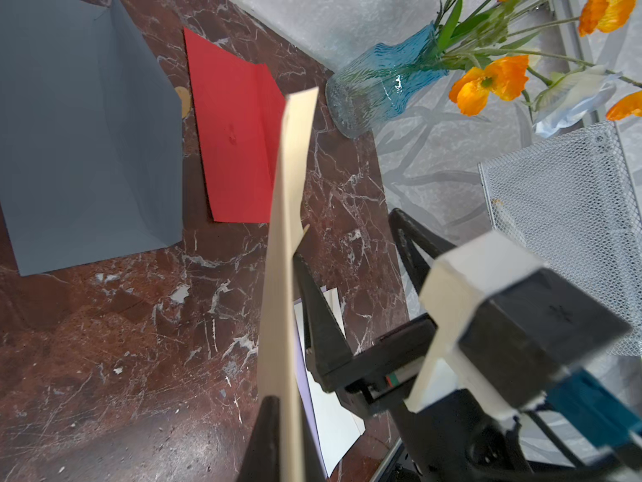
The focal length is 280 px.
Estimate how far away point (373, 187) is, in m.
0.662
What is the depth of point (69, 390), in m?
0.207
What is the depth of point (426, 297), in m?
0.114
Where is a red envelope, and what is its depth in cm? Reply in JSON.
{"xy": [238, 97], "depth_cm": 38.1}
